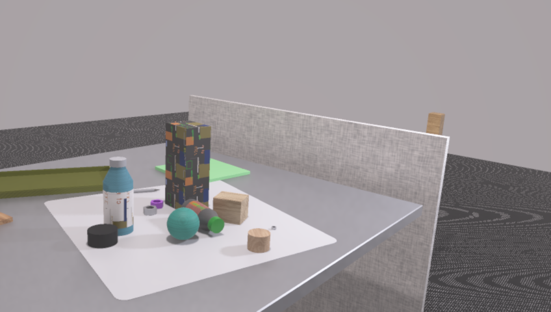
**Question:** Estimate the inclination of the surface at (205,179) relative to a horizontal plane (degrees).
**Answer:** 90 degrees

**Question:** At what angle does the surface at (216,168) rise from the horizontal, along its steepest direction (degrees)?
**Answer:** 0 degrees

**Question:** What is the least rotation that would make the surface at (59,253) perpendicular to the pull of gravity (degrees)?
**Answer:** 0 degrees

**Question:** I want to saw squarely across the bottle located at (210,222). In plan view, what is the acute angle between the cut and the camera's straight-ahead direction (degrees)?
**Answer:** 51 degrees

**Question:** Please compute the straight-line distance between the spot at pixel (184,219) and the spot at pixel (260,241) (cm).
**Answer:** 14 cm

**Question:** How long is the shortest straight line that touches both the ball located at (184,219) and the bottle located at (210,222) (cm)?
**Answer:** 1 cm

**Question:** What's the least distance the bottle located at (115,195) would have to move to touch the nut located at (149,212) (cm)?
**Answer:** 6 cm

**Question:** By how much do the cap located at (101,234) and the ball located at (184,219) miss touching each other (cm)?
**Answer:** 9 cm

